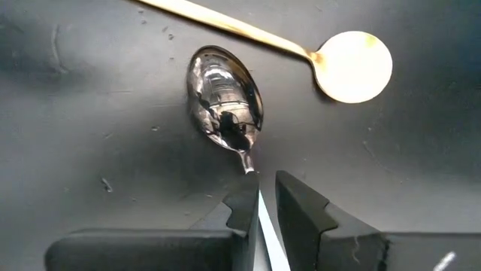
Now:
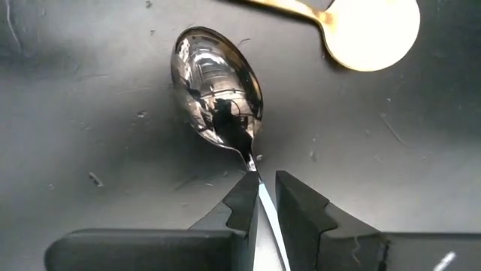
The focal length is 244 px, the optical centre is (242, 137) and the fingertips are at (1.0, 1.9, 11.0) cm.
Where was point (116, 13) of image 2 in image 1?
[142, 43]
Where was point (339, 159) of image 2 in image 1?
[326, 179]
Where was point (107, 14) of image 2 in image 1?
[135, 43]
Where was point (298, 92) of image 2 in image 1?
[293, 118]
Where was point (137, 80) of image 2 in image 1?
[154, 99]
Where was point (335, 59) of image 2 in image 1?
[324, 92]
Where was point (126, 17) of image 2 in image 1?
[151, 46]
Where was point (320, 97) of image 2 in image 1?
[311, 124]
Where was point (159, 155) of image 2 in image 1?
[167, 167]
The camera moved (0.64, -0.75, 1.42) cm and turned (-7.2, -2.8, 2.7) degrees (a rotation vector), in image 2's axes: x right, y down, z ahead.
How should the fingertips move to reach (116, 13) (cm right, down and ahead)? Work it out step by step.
Match in image 1: (142, 43)
Lens distortion: small
Without the rotation = (142, 43) rotated by (7.2, 2.8, -2.7) degrees = (145, 13)
Parallax in x = 145 - 116 = 29 px
Pixels from centre = 145 - 242 = -97 px
Depth = (focal length * move right - pixels from centre * move ahead) / parallax = (244 * 0.64 - (-97) * 1.42) / 29 = (156.16 - (-137.74)) / 29 = 293.9 / 29 = 10.1 cm
Right of the camera = (x - centre x) * depth / focal length = (116 - 242) * 10.1 / 244 = -5.2 cm
Down from the camera = (y - centre y) * depth / focal length = (13 - 137) * 10.1 / 244 = -5.1 cm
Offset = (right, down, depth) - fingertips = (-5.2, -5.1, 10.1) - (1.0, 1.9, 11.0) = (-6.2, -7.0, -0.9) cm
Would the fingertips close on that exact spot? no
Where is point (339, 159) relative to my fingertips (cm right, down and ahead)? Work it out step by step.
Match in image 1: (326, 179)
Lens distortion: small
Without the rotation = (326, 179) rotated by (7.2, 2.8, -2.7) degrees = (340, 144)
Parallax in y = 144 - 159 = -15 px
Pixels from centre = 144 - 137 = 7 px
Depth = (focal length * move down - pixels from centre * move ahead) / parallax = (244 * (-0.75) - 7 * 1.42) / (-15) = (-183 - 9.94) / (-15) = -192.94 / (-15) = 12.9 cm
Right of the camera = (x - centre x) * depth / focal length = (339 - 242) * 12.9 / 244 = 5.1 cm
Down from the camera = (y - centre y) * depth / focal length = (159 - 137) * 12.9 / 244 = 1.2 cm
Offset = (right, down, depth) - fingertips = (5.1, 1.2, 12.9) - (1.0, 1.9, 11.0) = (4.1, -0.7, 1.9) cm
Would the fingertips close on that exact spot? no
